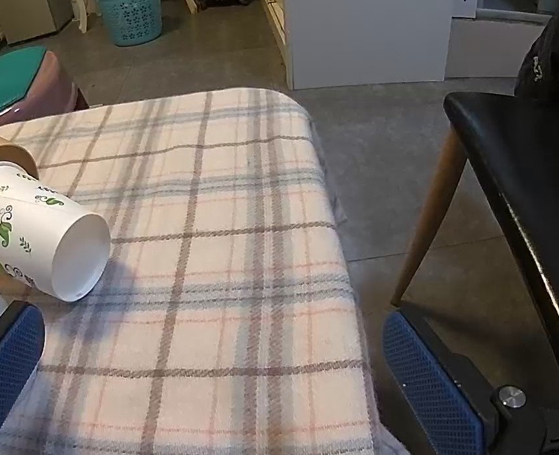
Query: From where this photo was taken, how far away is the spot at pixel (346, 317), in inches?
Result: 8.3 inches
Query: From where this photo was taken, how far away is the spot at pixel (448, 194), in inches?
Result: 22.2 inches
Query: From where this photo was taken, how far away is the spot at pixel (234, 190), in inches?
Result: 11.1 inches
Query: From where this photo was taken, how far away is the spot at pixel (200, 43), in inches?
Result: 70.6 inches
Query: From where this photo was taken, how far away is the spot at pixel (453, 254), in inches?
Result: 35.6 inches
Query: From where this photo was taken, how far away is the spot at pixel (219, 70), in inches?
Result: 61.5 inches
